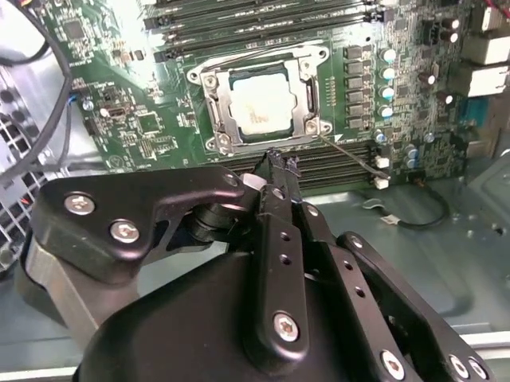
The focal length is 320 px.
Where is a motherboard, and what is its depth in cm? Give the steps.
Position in the image: (186, 83)
Edges: (75, 94), (490, 94)
Apparent size = 490 - 75 = 415 px
True size: about 29.5 cm
Distance = focal length * true size / apparent size = 320 * 29.5 / 415 = 22.7 cm
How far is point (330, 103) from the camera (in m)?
0.24
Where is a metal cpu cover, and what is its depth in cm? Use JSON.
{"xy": [263, 103], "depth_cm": 23.4}
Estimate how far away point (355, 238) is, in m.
0.12
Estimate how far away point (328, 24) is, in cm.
21.1
